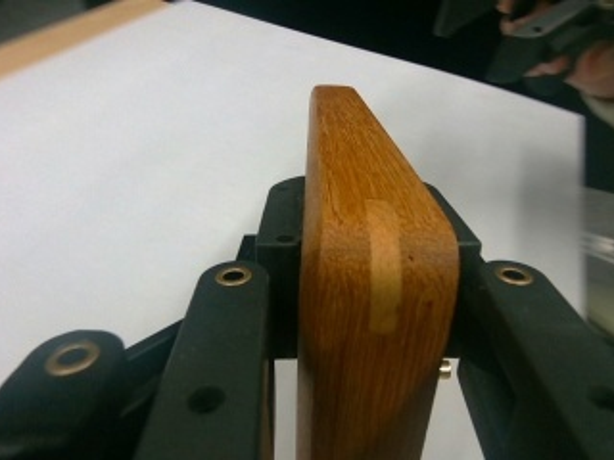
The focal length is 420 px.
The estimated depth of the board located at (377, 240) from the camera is 6.7 cm.
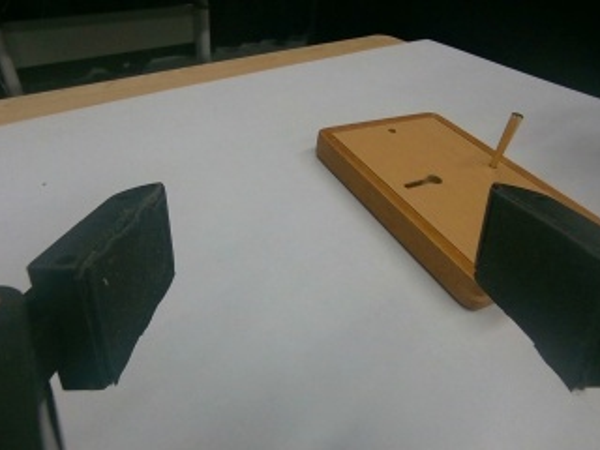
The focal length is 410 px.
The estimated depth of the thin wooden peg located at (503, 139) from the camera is 29.5 cm.
